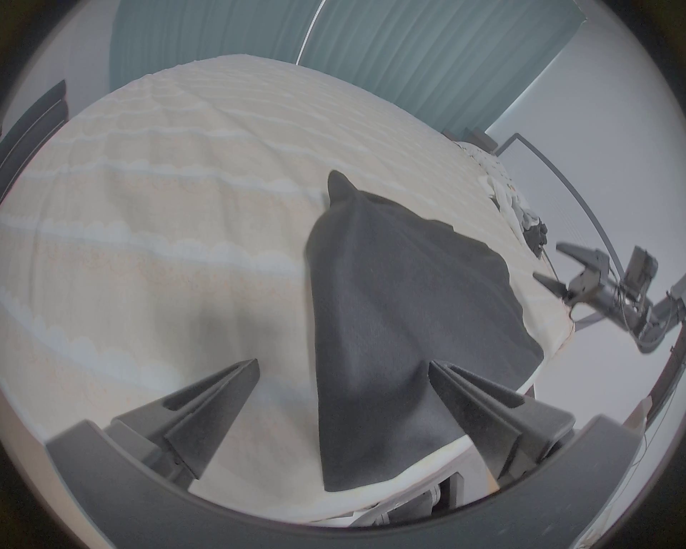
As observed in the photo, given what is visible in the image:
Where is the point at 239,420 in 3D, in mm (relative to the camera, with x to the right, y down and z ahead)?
(-49, 70, 68)

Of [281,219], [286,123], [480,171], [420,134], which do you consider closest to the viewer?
[281,219]

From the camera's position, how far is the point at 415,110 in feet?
3.718

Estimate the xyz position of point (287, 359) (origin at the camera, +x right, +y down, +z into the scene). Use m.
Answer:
(-0.029, 0.045, 0.092)

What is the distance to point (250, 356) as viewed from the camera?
0.279 ft

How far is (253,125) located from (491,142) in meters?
1.992

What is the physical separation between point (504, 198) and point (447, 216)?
0.559 m

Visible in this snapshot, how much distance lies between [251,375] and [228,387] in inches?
0.62

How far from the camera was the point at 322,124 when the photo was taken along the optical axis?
0.249 metres

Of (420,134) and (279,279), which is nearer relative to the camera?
(279,279)

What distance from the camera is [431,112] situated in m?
1.142

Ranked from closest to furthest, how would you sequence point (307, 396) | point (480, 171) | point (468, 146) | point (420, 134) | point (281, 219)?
1. point (307, 396)
2. point (281, 219)
3. point (420, 134)
4. point (480, 171)
5. point (468, 146)

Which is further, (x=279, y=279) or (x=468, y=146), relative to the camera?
(x=468, y=146)

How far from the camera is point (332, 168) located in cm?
19.3

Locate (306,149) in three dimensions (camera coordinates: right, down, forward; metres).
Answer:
(-0.042, -0.148, 0.192)

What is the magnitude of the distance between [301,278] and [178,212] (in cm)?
10.1

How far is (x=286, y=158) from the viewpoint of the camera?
169 millimetres

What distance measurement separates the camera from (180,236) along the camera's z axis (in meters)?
0.094

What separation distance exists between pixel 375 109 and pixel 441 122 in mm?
1295

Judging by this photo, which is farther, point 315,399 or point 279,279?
point 279,279

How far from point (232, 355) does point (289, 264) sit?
64 millimetres

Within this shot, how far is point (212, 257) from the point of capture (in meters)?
0.098

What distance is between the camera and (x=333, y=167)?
0.195 m
